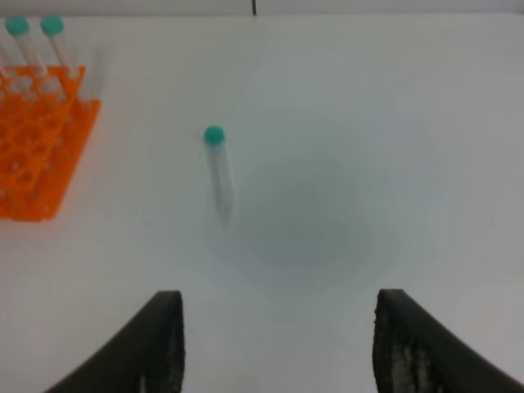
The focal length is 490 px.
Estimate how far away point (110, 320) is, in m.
0.38
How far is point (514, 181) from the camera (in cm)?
44.1
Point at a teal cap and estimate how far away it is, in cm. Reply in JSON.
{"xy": [51, 24], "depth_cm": 43.9}
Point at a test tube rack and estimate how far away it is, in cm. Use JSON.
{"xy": [44, 126], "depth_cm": 44.6}
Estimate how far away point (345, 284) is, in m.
0.39
